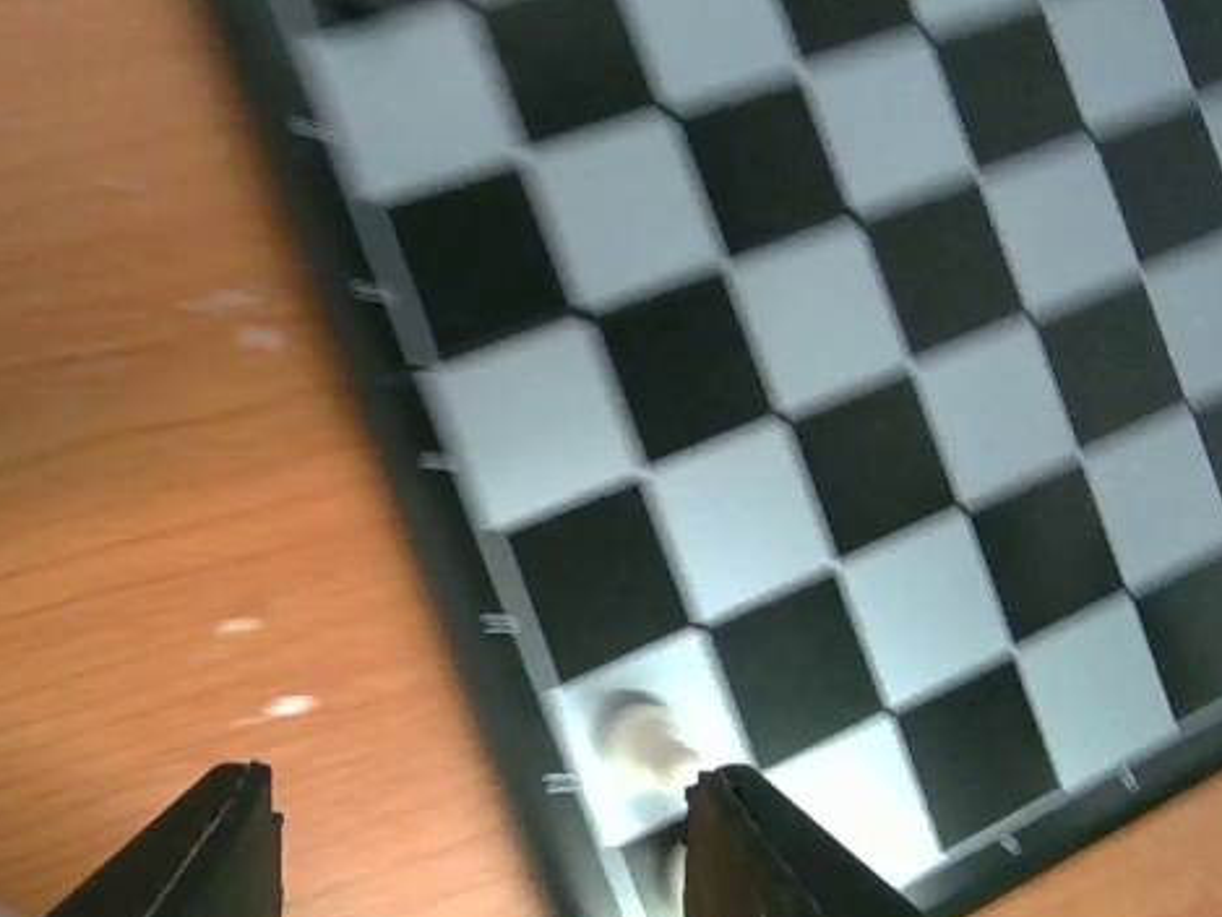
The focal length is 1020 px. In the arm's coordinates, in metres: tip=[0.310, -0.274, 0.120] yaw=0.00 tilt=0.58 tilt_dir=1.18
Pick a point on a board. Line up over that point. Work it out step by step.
Board: pixel (806, 222)
Going straight down, the gripper lands at: (354, 693)
Offset right in the image ≈ 0.088 m
Offset up in the image ≈ 0.093 m
Image right, in the arm's axes = (cos(yaw), sin(yaw)) = (cos(0.00), sin(0.00)) = (1.000, 0.000)
Image up, in the arm's axes = (-sin(yaw), cos(yaw)) = (0.000, 1.000)
Move = offset right × image right + offset up × image up = 0.088 × (1.000, 0.000) + 0.093 × (0.000, 1.000) = (0.088, 0.093) m
Goal = tip + move = (0.310, -0.274) + (0.088, 0.093) = (0.398, -0.181) m
Length of the move = √(0.088² + 0.093²) = 0.128 m
Already lined up (within 0.02 m)? 0.128 ≥ 0.02, so no
